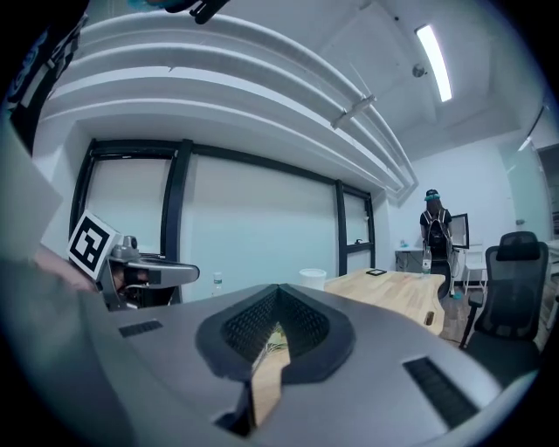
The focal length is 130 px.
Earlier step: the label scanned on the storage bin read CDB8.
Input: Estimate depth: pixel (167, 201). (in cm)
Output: approx. 72 centimeters
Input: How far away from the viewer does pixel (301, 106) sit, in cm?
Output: approx. 89 centimeters
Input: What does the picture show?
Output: A fisheye view of a white room with a light wooden table, a black office chair, dark-framed windows and a person standing in the background, with a gripper in the foreground.
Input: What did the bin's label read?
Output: It read CDB8.
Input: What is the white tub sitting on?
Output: The white tub is on the wooden table.
